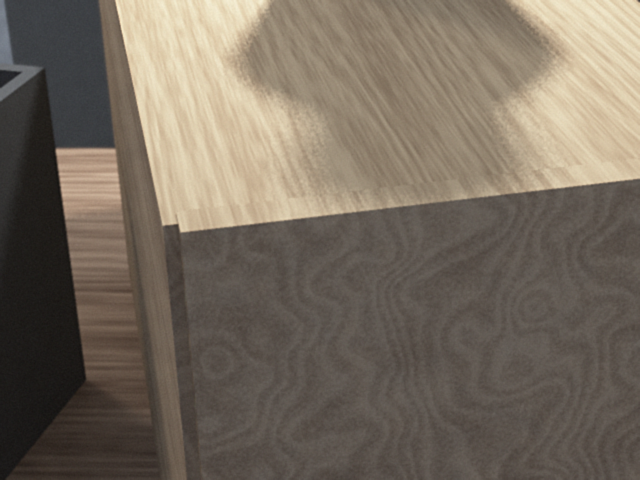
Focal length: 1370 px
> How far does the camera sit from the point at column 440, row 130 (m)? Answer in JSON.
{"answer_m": 0.348}
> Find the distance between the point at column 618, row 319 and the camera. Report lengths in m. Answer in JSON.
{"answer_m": 0.337}
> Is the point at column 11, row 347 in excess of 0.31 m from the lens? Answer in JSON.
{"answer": true}
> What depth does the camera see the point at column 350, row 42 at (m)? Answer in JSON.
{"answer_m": 0.406}
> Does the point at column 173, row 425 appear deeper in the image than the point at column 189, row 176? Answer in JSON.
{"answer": true}
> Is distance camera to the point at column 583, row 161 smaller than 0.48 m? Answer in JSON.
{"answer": true}
